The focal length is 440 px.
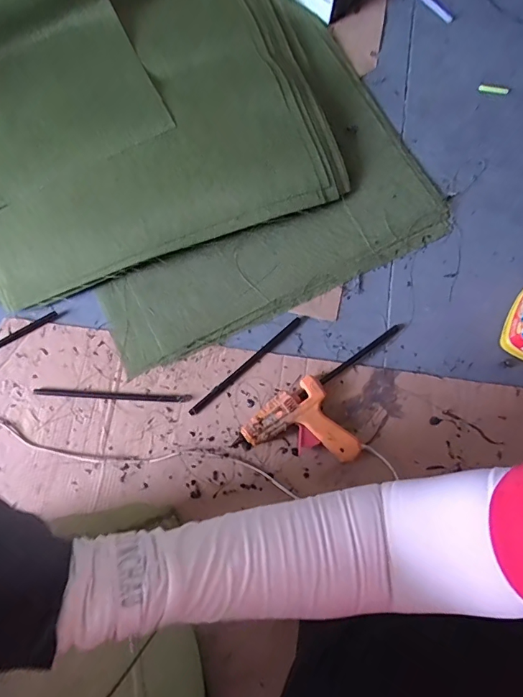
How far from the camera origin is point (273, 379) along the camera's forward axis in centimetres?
79.4

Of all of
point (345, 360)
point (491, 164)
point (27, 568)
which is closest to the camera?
point (27, 568)

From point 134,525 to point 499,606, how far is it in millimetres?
410

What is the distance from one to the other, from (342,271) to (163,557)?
0.68 m

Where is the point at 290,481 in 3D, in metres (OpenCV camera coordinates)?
(0.050, 0.229, 0.747)

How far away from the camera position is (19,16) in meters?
0.89

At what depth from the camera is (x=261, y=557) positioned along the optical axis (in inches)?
10.92

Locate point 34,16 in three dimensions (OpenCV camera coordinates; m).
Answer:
(-0.463, -0.677, 0.889)

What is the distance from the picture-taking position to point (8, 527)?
23.5 cm

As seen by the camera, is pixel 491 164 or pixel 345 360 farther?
pixel 491 164

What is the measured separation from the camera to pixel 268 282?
829 millimetres

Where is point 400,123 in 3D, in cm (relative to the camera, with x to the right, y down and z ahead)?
(29.7, -47.9, 92.9)

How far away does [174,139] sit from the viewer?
2.751ft

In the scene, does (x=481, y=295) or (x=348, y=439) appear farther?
(x=481, y=295)

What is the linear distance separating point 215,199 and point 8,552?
0.71m

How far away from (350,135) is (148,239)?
472 mm

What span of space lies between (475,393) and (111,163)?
2.578 ft

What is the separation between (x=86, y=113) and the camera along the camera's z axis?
32.54 inches

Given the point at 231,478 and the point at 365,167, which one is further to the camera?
the point at 365,167

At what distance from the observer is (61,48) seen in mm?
881

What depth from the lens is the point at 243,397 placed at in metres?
0.78

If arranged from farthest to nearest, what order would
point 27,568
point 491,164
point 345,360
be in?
point 491,164 → point 345,360 → point 27,568

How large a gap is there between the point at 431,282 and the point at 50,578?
0.81 meters
